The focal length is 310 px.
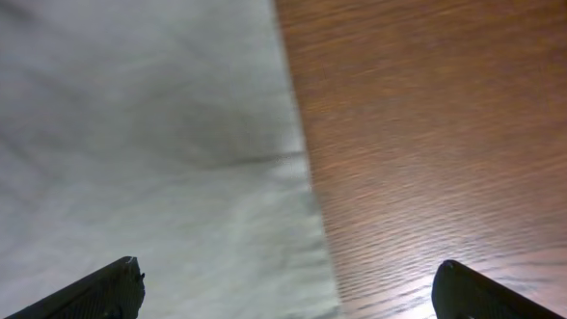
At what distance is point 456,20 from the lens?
0.586 ft

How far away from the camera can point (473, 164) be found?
0.180 m

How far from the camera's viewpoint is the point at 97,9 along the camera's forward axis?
16.9 centimetres

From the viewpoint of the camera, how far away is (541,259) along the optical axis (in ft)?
0.602

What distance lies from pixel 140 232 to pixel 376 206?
0.434 ft

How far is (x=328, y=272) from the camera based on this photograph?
0.580ft

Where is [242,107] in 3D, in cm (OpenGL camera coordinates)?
(-2.2, 2.9, -17.3)

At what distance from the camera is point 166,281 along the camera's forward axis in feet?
0.565

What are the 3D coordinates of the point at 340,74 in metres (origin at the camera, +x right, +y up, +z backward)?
(0.032, 0.048, -0.176)

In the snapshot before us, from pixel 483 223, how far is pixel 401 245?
2.02 inches

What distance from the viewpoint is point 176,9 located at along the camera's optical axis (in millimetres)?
171

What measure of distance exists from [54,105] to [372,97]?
0.174m

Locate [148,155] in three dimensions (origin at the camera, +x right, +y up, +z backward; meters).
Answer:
(-0.074, 0.002, -0.171)

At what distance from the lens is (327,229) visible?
0.176m

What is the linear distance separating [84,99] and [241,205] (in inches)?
4.03

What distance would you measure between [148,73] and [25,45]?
65 mm

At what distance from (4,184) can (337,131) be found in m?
0.182

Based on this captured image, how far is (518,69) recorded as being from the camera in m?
0.181
